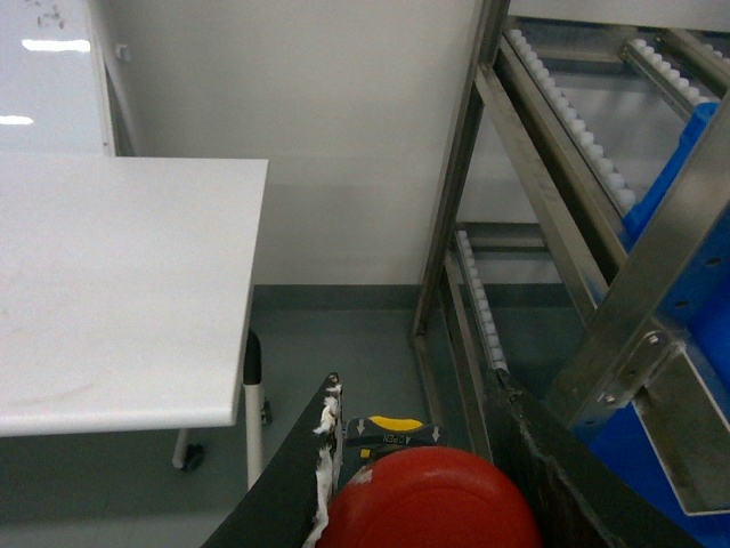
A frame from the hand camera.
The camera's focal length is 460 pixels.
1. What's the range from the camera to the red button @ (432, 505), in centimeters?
7.0 cm from the camera.
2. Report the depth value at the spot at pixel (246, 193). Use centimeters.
70.0 cm, roughly.
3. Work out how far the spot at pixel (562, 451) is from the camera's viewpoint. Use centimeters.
Close to 7.1 cm.
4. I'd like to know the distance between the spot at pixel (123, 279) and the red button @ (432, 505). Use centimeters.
My estimate is 57.4 cm.
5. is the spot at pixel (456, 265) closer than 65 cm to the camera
No
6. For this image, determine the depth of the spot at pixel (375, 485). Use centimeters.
7.1 cm from the camera.
